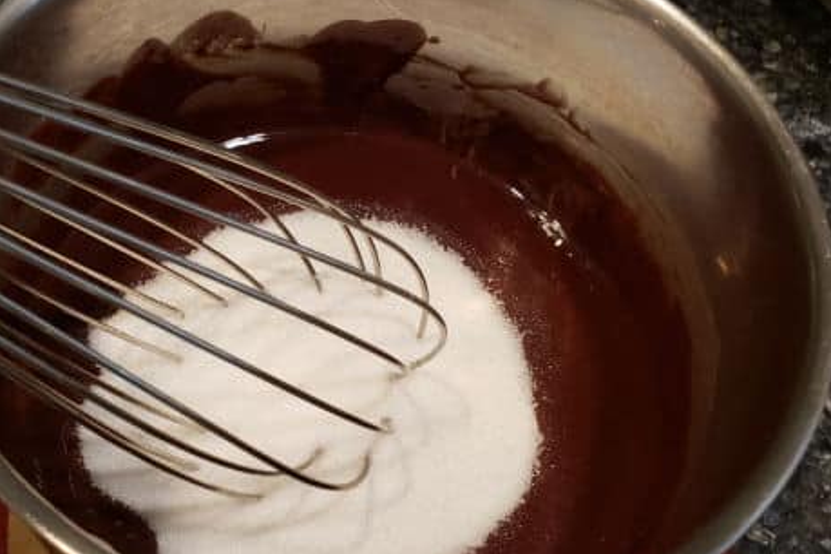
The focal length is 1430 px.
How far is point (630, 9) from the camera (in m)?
0.278
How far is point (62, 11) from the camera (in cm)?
27.4
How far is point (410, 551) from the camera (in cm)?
26.4
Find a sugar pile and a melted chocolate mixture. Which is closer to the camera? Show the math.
Sugar pile: at (410, 462), depth: about 27.2 cm
Melted chocolate mixture: at (471, 209), depth: about 31.5 cm
Depths: 27.2 < 31.5
Closer: sugar pile
